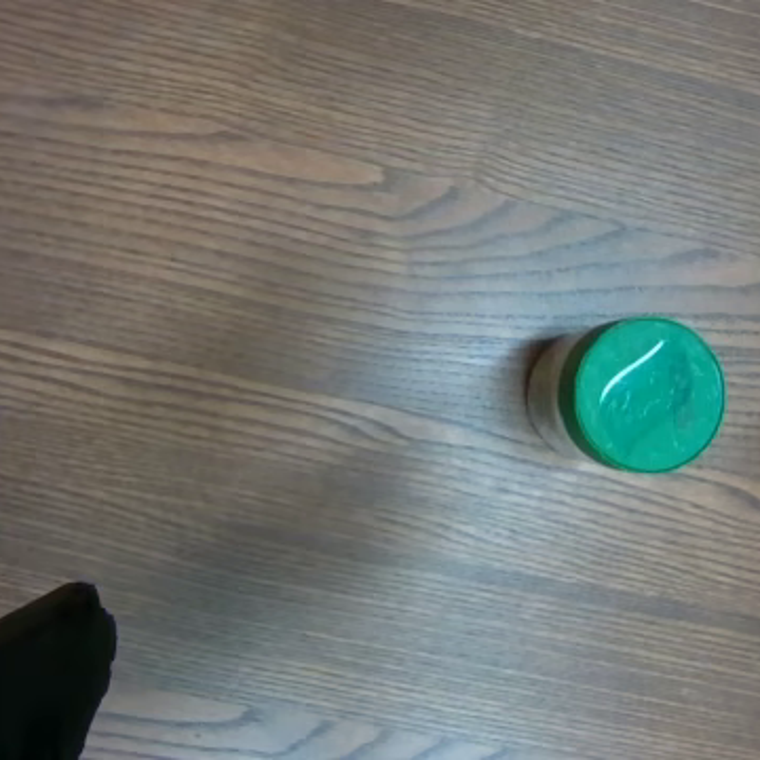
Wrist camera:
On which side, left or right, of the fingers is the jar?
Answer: The jar? right.
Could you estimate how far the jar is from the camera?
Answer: It's about 27.9 cm away.
